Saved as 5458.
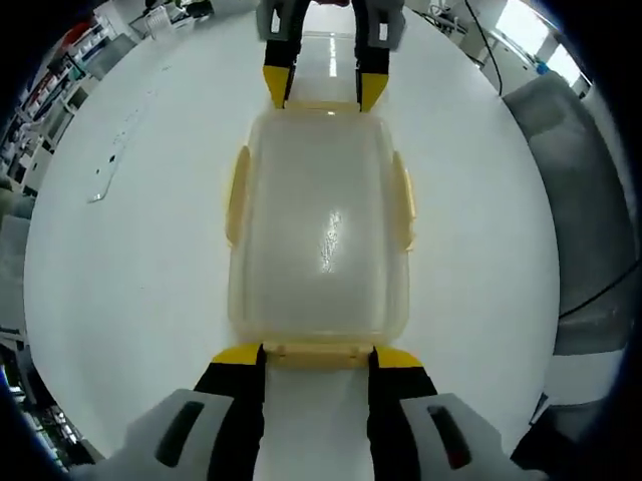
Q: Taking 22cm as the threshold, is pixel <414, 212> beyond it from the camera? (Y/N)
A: N
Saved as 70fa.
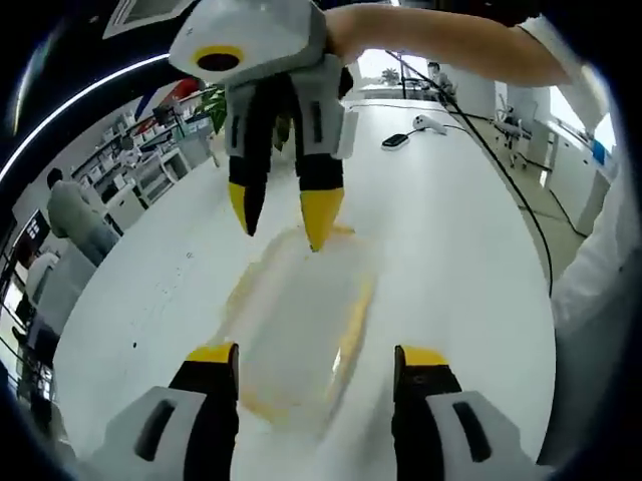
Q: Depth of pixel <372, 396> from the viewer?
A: 15.8cm.
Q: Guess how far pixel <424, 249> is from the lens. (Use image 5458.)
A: 13.9cm from the camera.
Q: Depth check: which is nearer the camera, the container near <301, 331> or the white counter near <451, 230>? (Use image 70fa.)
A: That would be the container.
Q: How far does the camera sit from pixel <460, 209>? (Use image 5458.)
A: Roughly 14.6cm from the viewpoint.
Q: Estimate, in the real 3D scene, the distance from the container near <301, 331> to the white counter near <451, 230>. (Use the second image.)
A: roughly 25.5cm
